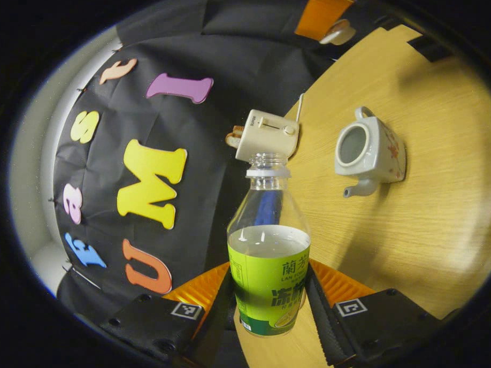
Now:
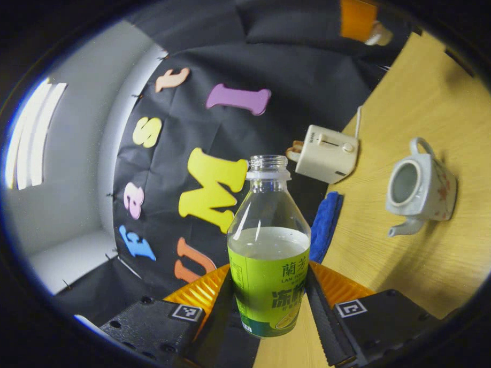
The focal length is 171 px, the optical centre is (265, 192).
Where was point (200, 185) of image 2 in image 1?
[137, 180]
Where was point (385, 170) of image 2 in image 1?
[325, 148]
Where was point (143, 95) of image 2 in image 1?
[87, 88]
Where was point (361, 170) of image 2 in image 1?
[303, 151]
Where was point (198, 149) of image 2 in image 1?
[134, 141]
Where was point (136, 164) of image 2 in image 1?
[73, 162]
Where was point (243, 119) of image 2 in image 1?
[182, 107]
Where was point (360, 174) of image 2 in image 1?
[302, 154]
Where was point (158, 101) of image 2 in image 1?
[99, 93]
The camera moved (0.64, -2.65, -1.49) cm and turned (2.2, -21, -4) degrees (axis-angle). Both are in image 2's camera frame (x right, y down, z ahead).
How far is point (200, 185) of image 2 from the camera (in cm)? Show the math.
Match in image 1: (137, 180)
Lens distortion: too large to triangulate
Depth by eye ≈ 67.2 cm
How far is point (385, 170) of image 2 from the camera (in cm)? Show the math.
Match in image 1: (325, 148)
Lens distortion: too large to triangulate
Depth by eye ≈ 25.3 cm
